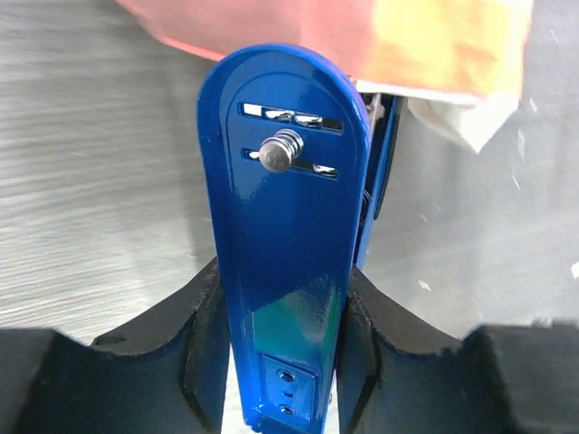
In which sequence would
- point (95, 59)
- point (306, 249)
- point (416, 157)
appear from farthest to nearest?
point (416, 157) → point (95, 59) → point (306, 249)

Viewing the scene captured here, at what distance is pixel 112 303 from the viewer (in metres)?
0.197

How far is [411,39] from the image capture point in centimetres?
13.0

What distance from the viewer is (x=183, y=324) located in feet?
0.273

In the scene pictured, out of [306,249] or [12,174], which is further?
[12,174]

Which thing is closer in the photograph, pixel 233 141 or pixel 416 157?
pixel 233 141

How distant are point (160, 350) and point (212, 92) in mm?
49

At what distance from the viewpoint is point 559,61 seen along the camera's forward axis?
0.838 feet

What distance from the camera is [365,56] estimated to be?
0.422 feet

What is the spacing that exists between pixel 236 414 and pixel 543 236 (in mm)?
259

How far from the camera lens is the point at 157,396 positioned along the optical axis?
60 millimetres

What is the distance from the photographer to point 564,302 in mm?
346

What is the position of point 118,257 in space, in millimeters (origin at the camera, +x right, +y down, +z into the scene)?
(-82, 19, 191)

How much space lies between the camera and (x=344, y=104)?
0.237 feet

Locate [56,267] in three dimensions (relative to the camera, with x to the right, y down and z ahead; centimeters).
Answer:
(-10.8, 2.3, 18.2)

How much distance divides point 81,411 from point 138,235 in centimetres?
15.6

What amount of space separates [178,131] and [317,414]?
132 mm

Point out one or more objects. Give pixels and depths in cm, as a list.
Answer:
- small slim blue plastic stapler [287,226]: 9.3 cm
